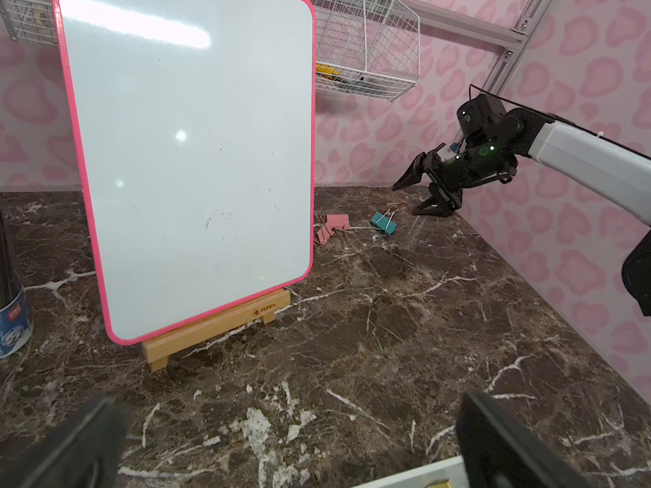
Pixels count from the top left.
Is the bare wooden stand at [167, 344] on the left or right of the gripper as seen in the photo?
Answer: left
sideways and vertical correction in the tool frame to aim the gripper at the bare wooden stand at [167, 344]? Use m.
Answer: left by 0.135 m, down by 0.210 m
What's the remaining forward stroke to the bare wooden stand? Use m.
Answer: around 0.219 m
